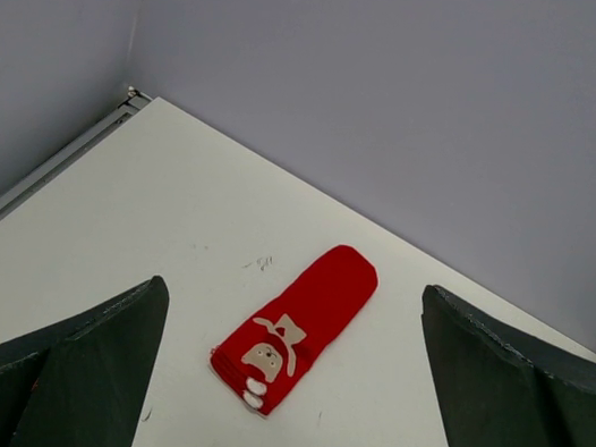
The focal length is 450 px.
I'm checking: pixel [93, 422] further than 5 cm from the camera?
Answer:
yes
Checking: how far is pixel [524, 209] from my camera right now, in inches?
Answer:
~22.7 in
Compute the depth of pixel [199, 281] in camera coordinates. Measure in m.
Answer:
~0.490 m
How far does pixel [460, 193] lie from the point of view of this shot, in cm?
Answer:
~59.3 cm
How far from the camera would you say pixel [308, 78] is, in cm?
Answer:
~56.9 cm
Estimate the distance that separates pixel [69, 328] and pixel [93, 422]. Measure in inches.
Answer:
~0.9 in
